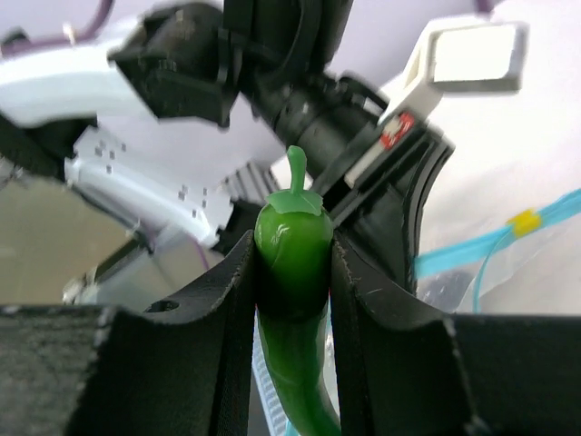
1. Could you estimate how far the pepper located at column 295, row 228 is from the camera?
12.4 centimeters.
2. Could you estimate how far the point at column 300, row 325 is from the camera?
13.5 centimeters.
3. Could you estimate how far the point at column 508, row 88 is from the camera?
18.2 centimeters.
